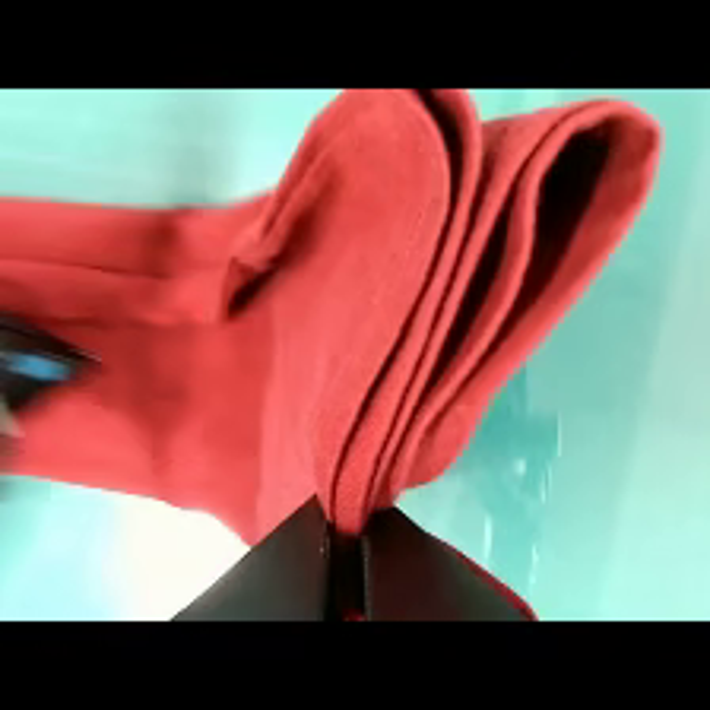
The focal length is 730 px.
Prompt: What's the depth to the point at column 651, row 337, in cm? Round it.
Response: Around 37 cm

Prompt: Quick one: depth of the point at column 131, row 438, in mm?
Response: Around 367 mm

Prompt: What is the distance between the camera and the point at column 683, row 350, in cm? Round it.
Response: Around 37 cm

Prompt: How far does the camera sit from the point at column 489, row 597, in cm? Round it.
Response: Around 11 cm

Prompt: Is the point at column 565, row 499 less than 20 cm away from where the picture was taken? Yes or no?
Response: No

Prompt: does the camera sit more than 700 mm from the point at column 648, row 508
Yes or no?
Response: No

